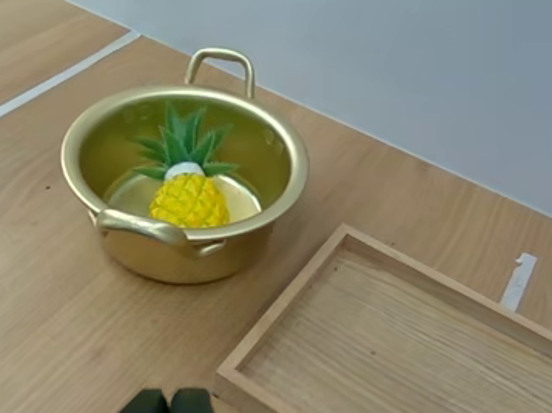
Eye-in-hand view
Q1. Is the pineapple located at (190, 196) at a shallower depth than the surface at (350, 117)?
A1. Yes

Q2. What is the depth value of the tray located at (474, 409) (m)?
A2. 0.364 metres

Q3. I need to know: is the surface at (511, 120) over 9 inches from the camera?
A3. Yes

